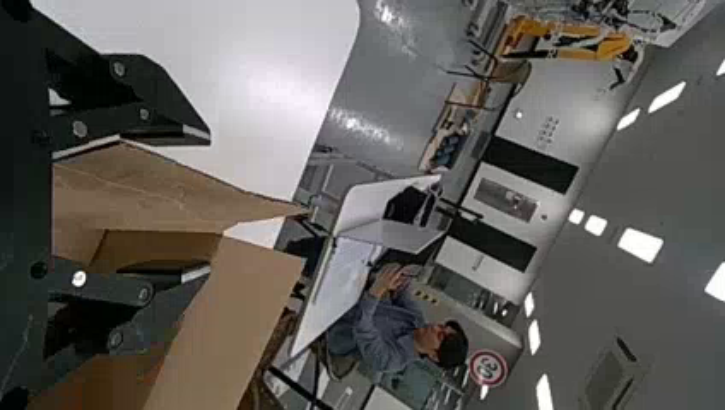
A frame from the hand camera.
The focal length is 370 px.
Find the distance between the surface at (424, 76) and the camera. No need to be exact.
Depth: 3.39 m.
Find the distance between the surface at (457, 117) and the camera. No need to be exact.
Depth: 4.94 m.
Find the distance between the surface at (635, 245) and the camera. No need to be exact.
Depth: 4.46 m.
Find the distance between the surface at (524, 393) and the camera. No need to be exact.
Depth: 5.84 m.
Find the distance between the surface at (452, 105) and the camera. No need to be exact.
Depth: 4.51 m.
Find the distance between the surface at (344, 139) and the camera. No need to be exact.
Depth: 2.58 m.
